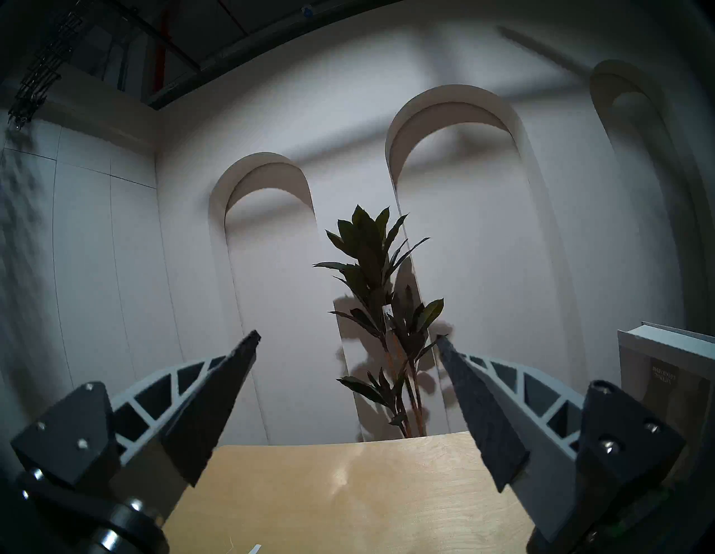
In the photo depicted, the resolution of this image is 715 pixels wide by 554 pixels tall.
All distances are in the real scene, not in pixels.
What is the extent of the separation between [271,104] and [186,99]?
84.4 centimetres

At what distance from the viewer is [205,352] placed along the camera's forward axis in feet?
5.956

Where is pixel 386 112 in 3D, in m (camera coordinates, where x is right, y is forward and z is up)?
(0.214, 1.537, 0.968)

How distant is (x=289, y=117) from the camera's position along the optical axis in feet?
5.573

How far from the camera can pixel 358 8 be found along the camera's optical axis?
1.612 m

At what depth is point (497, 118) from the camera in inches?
60.72

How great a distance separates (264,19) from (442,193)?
3468 millimetres

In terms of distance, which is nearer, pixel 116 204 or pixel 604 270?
pixel 604 270

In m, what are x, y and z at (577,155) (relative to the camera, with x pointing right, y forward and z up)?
(1.235, 1.259, 0.652)

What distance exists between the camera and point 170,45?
1.337m

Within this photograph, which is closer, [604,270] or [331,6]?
[604,270]

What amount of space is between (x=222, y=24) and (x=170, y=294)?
11.466ft

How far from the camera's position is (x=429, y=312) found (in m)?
1.385

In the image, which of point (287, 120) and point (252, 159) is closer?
point (287, 120)

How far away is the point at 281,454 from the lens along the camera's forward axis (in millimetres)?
677

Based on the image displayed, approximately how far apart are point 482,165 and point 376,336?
1.205m

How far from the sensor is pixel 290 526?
41.0 cm

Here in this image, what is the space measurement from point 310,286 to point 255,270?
1.482 feet

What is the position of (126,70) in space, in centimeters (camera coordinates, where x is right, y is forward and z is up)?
(-277.1, 256.7, 254.3)

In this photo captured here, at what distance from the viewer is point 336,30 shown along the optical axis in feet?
5.351

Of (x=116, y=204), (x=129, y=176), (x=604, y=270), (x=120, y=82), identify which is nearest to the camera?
(x=604, y=270)

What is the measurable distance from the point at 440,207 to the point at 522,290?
691 mm

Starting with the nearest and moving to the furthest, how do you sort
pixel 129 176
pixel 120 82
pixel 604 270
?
pixel 604 270, pixel 129 176, pixel 120 82
